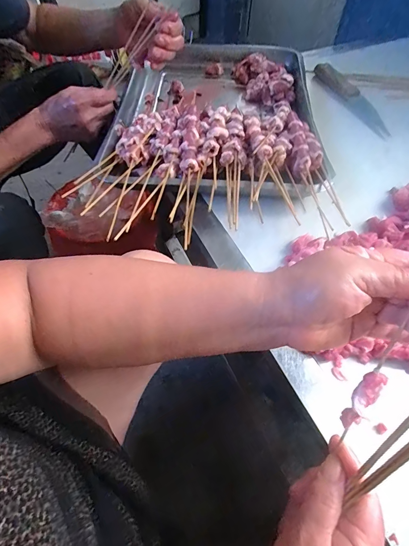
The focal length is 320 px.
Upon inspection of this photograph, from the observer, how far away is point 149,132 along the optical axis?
457 millimetres

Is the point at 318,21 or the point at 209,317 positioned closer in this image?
the point at 209,317

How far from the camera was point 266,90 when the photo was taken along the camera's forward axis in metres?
0.59

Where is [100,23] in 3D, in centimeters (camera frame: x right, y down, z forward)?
(-18.8, -44.9, 57.3)

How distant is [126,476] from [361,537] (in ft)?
0.79

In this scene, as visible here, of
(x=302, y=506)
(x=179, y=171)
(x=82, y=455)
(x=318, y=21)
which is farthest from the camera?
(x=318, y=21)

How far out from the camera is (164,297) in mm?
240

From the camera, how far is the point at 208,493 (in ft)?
2.40

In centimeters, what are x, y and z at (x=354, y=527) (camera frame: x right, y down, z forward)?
(10.1, 17.0, 21.2)

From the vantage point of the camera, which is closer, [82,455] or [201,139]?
[82,455]

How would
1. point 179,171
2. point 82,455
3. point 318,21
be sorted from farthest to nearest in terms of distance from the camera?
point 318,21 → point 179,171 → point 82,455

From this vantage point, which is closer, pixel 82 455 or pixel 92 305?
pixel 92 305

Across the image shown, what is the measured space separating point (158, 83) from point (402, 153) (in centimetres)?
46.4

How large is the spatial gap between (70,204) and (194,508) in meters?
0.77

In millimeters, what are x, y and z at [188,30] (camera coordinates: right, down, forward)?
(-82, -1249, 1632)

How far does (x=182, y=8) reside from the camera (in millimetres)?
1698

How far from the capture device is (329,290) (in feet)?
0.70

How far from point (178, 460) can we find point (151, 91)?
82.2 centimetres

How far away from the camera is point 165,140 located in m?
0.45

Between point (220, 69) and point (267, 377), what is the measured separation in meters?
0.71

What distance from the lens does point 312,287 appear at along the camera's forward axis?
0.22 m

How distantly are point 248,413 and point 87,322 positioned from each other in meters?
0.67

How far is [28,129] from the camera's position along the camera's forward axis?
49.6 centimetres
